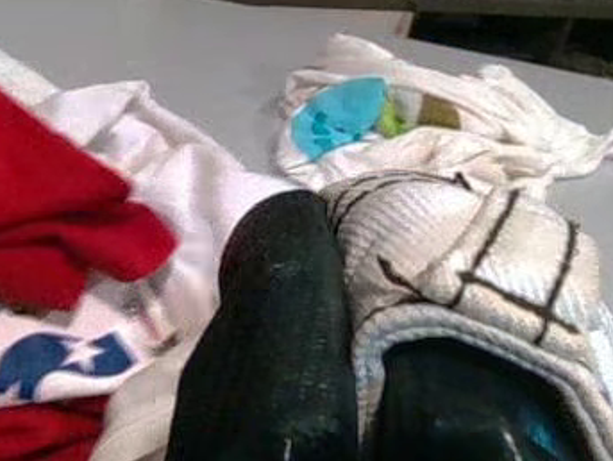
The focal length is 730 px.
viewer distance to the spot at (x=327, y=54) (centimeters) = 59.3
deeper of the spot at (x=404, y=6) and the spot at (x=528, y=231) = spot at (x=404, y=6)
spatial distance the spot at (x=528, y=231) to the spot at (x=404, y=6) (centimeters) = 156.6
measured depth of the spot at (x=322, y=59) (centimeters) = 59.6
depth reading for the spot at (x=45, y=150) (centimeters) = 23.1
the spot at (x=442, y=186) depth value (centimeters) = 8.2
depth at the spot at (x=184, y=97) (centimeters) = 56.0
